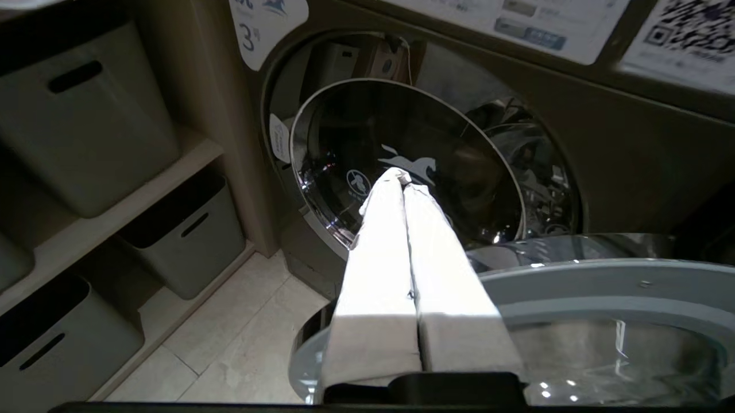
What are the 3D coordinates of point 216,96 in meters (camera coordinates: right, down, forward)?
(-0.287, -0.219, 0.723)

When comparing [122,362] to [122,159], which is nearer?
[122,159]

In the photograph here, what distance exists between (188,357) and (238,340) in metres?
0.140

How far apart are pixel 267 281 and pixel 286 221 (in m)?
0.329

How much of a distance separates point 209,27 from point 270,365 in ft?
2.793

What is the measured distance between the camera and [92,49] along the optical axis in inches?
23.23

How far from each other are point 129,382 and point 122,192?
0.593 metres

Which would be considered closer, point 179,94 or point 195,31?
point 195,31

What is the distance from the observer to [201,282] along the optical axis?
108.7 centimetres

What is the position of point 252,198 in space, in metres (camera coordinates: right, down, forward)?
(-0.294, -0.028, 0.973)

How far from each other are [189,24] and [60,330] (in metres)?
0.661

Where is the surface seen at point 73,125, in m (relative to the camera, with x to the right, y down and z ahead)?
(-0.481, -0.138, 0.615)

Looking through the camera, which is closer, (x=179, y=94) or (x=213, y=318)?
(x=179, y=94)

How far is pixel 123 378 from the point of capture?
100.6 centimetres

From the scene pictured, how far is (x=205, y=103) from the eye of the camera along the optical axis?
2.517ft

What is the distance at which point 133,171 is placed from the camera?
2.495ft

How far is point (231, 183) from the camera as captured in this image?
960 mm

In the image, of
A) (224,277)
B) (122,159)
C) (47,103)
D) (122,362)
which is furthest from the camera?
(224,277)

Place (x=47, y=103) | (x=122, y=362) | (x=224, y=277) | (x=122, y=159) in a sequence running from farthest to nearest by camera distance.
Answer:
1. (x=224, y=277)
2. (x=122, y=362)
3. (x=122, y=159)
4. (x=47, y=103)

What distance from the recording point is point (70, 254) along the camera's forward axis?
690mm

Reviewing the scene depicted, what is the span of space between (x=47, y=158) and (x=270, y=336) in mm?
708

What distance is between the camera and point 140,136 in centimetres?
74.2

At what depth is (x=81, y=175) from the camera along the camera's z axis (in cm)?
66.4
